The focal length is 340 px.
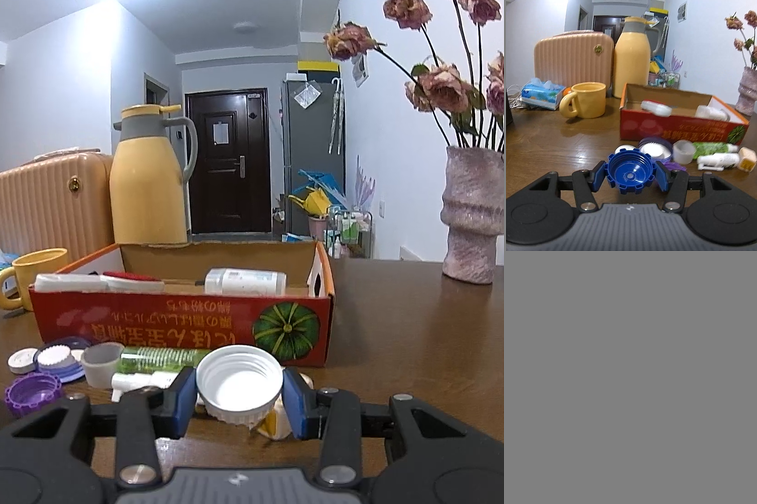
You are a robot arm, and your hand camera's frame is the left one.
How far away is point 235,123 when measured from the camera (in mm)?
4590

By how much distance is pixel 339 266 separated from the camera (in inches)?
24.75

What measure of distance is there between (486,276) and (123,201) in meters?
0.666

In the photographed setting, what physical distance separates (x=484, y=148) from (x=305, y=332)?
45.7cm

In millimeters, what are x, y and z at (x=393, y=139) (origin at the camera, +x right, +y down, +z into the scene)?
(732, -605, 1607)

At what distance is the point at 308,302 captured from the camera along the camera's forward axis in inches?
11.04

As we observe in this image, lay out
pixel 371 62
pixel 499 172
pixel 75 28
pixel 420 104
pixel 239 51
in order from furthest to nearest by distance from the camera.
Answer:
pixel 239 51, pixel 75 28, pixel 371 62, pixel 420 104, pixel 499 172

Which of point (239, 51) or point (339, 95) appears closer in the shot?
point (339, 95)

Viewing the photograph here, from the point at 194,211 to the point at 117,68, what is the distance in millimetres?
2562

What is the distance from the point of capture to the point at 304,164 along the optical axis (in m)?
3.006

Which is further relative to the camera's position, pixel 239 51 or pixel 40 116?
pixel 239 51

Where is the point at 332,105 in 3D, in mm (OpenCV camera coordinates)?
(733, -1362, 2863)

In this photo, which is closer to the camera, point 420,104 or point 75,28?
point 420,104

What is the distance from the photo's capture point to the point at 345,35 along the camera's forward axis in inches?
15.71

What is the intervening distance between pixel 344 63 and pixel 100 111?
84.48 inches

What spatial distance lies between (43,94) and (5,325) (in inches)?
124.01

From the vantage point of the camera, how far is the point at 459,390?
24.2 cm

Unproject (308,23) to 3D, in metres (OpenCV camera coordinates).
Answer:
(0.603, -2.464, 3.008)

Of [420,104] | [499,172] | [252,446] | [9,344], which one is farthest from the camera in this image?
[420,104]

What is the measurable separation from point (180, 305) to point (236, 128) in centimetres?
466.7

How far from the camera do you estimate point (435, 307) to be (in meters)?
0.427

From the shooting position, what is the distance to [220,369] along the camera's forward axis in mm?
139

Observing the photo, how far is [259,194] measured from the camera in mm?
4732
